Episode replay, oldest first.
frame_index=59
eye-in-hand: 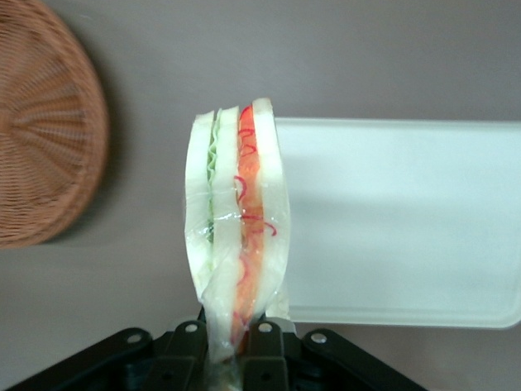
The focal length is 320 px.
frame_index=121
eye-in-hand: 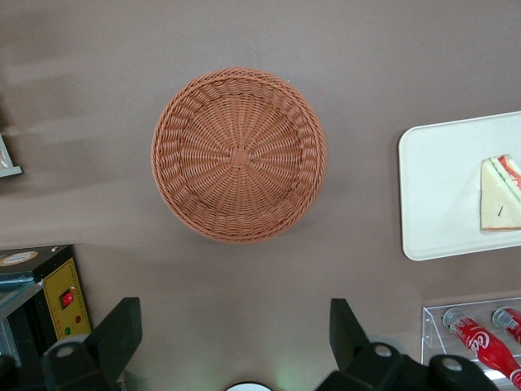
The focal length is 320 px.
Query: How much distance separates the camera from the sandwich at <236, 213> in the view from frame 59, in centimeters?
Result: 14.8
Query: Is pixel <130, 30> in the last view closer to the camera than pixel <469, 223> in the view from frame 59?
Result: no
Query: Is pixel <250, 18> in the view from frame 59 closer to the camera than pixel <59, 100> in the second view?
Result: yes
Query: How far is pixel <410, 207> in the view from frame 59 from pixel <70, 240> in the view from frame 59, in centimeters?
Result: 44.3
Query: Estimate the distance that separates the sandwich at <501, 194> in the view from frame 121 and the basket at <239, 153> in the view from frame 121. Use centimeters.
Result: 47.9
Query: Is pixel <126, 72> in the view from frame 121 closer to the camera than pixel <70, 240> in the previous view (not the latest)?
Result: no
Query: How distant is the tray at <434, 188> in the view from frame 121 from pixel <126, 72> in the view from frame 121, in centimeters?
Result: 60.3
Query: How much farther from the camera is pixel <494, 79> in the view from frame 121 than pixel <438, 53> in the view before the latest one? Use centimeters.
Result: 20.8
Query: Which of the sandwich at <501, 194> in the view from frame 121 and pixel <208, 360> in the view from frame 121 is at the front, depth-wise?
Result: sandwich at <501, 194> in the view from frame 121
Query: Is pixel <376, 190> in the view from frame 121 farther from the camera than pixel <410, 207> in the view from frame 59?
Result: yes
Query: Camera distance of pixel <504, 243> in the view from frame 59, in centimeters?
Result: 40.3
